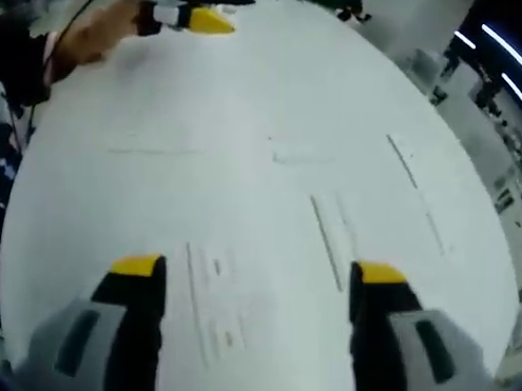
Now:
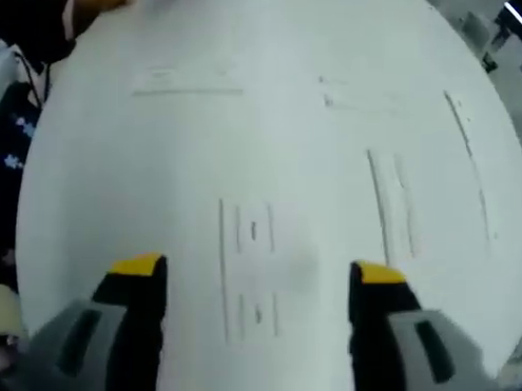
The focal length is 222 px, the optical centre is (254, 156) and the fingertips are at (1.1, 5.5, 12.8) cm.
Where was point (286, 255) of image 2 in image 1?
[249, 286]
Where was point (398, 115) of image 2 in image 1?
[338, 162]
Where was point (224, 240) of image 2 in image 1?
[192, 275]
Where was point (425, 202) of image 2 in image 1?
[370, 235]
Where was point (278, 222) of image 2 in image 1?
[239, 260]
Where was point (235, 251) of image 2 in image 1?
[203, 284]
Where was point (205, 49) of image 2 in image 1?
[170, 114]
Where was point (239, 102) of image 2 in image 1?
[197, 162]
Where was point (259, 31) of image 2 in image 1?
[218, 99]
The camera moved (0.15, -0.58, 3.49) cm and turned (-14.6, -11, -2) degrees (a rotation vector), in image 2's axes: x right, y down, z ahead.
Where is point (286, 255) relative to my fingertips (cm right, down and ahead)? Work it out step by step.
In image 1: (249, 286)
Lens distortion: too large to triangulate
Depth: about 13.8 cm
Right of the camera: about 2.2 cm
Down from the camera: about 6.7 cm
From the fingertips = (right, down, depth) - fingertips = (2.2, 6.7, 13.8) - (1.1, 5.5, 12.8) = (1.1, 1.2, 1.0) cm
Between the fingers? maybe
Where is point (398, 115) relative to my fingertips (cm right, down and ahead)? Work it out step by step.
In image 1: (338, 162)
Lens distortion: too large to triangulate
Depth: about 20.5 cm
Right of the camera: about 15.9 cm
Down from the camera: about -4.6 cm
From the fingertips = (right, down, depth) - fingertips = (15.9, -4.6, 20.5) - (1.1, 5.5, 12.8) = (14.8, -10.1, 7.7) cm
Between the fingers? no
